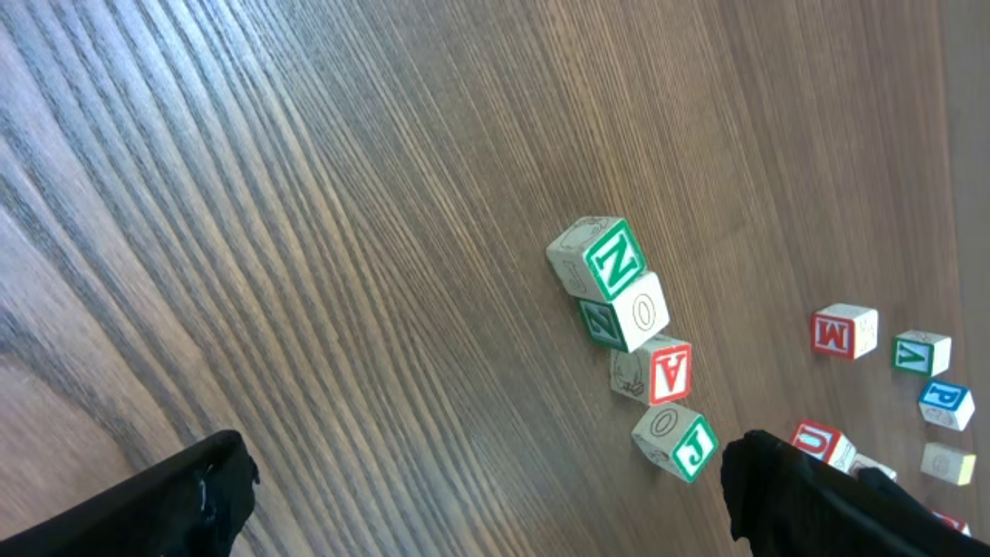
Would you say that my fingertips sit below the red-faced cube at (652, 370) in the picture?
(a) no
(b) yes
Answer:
b
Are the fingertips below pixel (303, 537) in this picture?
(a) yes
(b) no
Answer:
b
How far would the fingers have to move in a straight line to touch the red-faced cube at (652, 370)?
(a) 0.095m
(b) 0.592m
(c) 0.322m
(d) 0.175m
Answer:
d
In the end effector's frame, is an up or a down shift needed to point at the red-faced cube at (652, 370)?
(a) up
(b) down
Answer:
b
